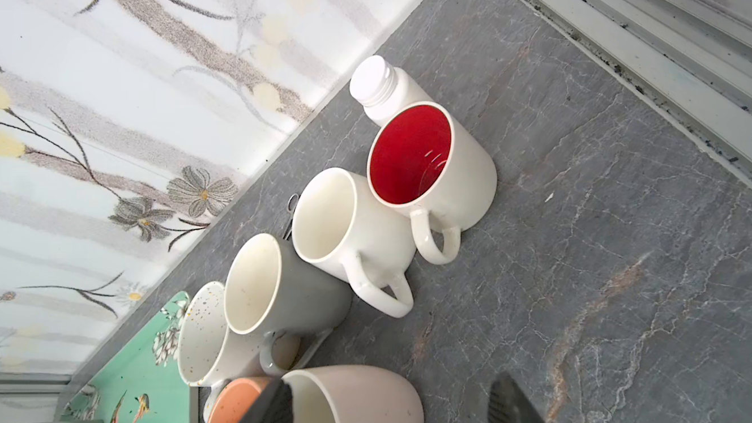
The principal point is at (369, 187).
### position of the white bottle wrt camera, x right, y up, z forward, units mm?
(-2, 72, 318)

